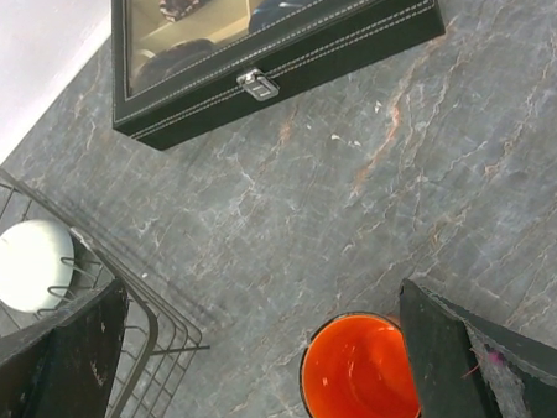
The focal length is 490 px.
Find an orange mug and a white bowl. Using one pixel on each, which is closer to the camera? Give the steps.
Orange mug: pixel (357, 377), depth ≈ 39.3 cm
White bowl: pixel (24, 266), depth ≈ 55.3 cm
Compare the depths: 39.3 < 55.3
Answer: orange mug
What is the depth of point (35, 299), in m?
0.57
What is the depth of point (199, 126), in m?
0.53
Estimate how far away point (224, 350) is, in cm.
47.9
